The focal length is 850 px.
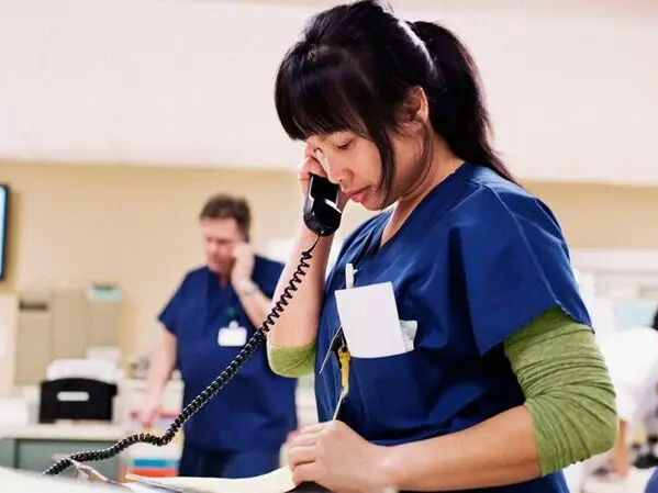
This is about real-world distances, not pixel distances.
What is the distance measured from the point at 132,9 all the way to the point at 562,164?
10.6ft

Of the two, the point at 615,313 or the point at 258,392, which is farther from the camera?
the point at 615,313

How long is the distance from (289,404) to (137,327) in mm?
2790

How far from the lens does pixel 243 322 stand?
281cm

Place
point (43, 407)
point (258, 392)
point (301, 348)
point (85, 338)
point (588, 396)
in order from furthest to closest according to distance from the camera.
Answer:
point (85, 338), point (43, 407), point (258, 392), point (301, 348), point (588, 396)

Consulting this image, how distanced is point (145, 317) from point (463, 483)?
4.91 metres

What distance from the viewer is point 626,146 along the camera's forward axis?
4.94 meters

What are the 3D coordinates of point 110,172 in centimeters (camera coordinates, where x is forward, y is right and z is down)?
(547, -142, -48)

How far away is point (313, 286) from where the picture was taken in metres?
0.97

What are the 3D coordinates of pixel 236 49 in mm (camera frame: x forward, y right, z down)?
(3405, -371, -790)

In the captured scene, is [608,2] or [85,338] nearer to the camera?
[608,2]

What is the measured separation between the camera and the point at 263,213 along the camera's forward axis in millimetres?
5523

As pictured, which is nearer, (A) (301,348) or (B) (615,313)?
(A) (301,348)

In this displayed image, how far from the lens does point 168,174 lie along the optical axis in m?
5.50

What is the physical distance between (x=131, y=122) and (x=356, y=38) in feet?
12.9

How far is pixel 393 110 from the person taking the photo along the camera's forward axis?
2.54 ft

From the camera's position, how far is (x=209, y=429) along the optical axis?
8.89ft

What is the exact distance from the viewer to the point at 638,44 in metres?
3.33

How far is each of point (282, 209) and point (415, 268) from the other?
4.80m

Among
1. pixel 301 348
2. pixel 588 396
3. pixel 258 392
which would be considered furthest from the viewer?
pixel 258 392

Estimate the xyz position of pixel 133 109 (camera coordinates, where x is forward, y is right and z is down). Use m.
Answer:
(4.26, -0.99, -0.69)

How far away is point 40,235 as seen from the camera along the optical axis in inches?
213

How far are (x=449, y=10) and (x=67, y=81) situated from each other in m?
1.89
